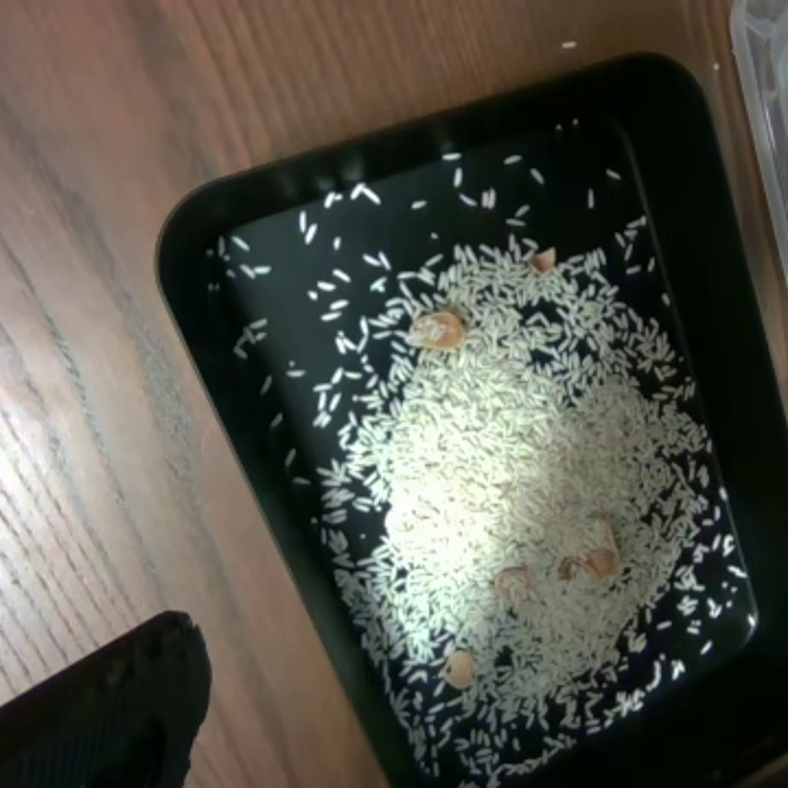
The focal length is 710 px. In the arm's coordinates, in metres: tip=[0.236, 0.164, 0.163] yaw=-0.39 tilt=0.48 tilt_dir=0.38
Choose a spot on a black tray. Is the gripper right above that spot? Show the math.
Black tray: at (703, 732)
Spot straight below the gripper: (329, 428)
Offset right in the picture ≈ 0.162 m
Offset up in the picture ≈ -0.146 m
Picture right, in the arm's axes = (cos(yaw), sin(yaw)) = (cos(-0.39), sin(-0.39)) = (0.925, -0.380)
Picture up, in the arm's axes = (-sin(yaw), cos(yaw)) = (0.380, 0.925)
Move = offset right × picture right + offset up × picture up = 0.162 × (0.925, -0.380) + (-0.146) × (0.380, 0.925) = (0.094, -0.197) m
New position = tip + move = (0.236, 0.164) + (0.094, -0.197) = (0.330, -0.033) m
Length of the move = √(0.094² + (-0.197)²) = 0.218 m
Lined up (within 0.02 m)? 0.218 ≥ 0.02, so no
